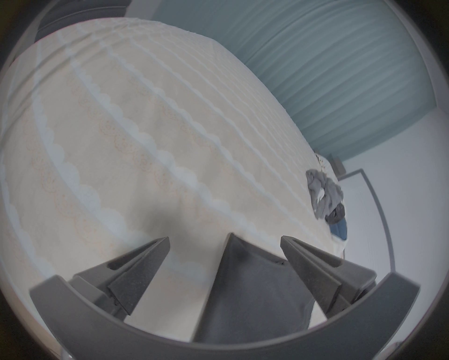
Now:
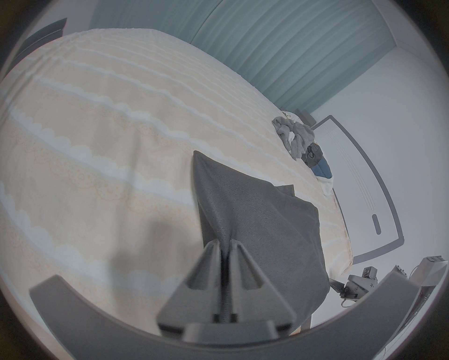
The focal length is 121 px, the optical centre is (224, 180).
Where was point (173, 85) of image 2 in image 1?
[226, 128]
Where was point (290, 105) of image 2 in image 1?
[324, 148]
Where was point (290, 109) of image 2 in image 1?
[324, 152]
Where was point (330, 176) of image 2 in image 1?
[344, 238]
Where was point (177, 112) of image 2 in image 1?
[225, 171]
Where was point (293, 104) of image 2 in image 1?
[328, 148]
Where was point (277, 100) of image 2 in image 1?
[313, 141]
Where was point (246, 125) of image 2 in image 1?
[284, 183]
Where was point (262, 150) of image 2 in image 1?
[291, 214]
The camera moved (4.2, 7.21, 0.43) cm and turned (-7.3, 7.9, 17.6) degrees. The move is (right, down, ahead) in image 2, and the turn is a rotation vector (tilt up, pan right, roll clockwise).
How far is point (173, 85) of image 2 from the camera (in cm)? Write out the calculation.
In image 1: (226, 128)
Lens distortion: too large to triangulate
Depth ≈ 19.0 cm
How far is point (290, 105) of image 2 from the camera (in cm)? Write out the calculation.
In image 1: (324, 148)
Lens distortion: too large to triangulate
Depth ≈ 135.6 cm
